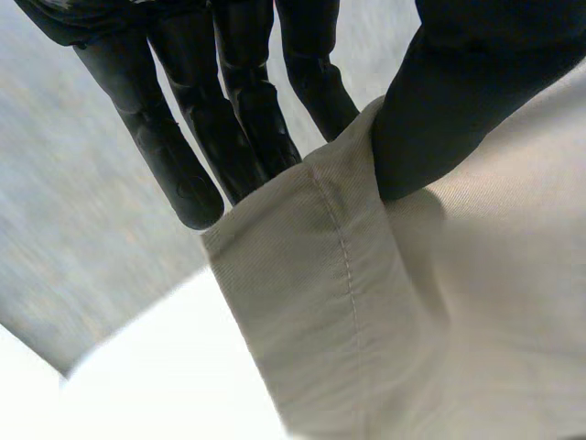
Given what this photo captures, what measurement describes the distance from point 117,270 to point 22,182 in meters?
0.216

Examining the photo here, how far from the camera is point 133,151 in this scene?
0.648 metres

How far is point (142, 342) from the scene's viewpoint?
2.067ft

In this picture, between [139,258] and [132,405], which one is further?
[139,258]

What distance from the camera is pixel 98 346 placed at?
698 mm

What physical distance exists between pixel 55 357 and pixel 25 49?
53.7 cm

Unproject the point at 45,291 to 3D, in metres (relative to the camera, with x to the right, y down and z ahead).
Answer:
(-0.448, 0.124, 0.641)

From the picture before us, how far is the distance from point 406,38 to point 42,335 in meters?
0.980

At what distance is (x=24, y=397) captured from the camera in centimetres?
54.9

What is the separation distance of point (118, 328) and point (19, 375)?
168 mm

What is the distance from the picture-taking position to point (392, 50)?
0.820 m

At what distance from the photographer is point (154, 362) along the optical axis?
0.560 meters

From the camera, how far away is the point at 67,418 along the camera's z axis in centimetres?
55.5

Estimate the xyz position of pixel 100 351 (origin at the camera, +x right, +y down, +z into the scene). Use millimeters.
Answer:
(-370, 245, 680)

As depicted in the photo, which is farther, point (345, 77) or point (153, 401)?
point (345, 77)

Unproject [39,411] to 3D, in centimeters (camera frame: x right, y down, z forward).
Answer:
(-39.7, 29.4, 55.7)

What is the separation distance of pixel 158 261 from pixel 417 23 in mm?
788

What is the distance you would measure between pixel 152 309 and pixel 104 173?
27.9cm

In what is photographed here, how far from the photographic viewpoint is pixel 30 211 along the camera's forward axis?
23.79 inches

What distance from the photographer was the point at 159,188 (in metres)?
0.681
